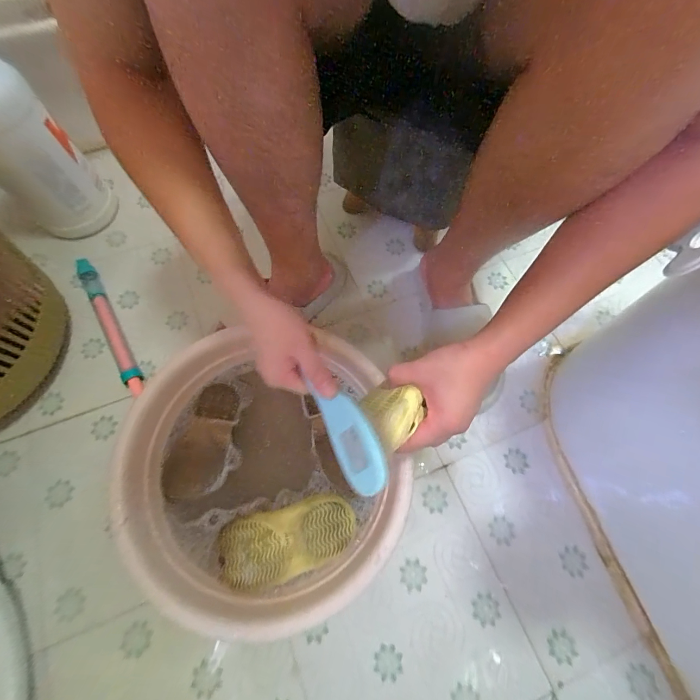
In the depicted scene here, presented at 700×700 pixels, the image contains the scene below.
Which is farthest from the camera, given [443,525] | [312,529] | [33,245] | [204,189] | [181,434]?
[33,245]

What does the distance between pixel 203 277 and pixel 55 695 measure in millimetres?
623

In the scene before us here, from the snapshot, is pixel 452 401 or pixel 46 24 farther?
pixel 46 24

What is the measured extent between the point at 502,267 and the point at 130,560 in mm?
721

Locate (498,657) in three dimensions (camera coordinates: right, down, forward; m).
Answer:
(0.198, 0.408, 0.475)

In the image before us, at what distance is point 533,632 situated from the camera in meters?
0.49

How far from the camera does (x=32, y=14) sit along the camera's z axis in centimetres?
51.5

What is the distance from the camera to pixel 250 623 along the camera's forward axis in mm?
360

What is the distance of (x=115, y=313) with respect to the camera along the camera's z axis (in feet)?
2.01

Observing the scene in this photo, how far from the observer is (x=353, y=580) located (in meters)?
0.38

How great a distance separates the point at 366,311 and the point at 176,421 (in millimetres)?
365

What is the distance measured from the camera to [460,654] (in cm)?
47.5

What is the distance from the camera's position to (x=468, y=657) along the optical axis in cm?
47.4

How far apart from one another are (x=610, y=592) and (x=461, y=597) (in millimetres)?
209

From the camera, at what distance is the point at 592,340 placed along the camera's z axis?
0.57 metres

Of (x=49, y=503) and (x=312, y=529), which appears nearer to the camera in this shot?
(x=312, y=529)

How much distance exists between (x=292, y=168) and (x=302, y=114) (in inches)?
2.14

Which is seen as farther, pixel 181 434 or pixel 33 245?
pixel 33 245

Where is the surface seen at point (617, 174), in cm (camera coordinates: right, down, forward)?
(19.5, -12.9, 25.2)

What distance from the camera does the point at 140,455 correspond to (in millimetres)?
435

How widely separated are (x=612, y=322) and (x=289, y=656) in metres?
0.66

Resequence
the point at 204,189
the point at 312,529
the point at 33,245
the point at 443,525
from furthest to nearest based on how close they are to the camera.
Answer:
the point at 33,245, the point at 443,525, the point at 312,529, the point at 204,189

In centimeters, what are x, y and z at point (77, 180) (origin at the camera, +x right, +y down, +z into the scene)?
(-49.8, -31.2, 61.4)
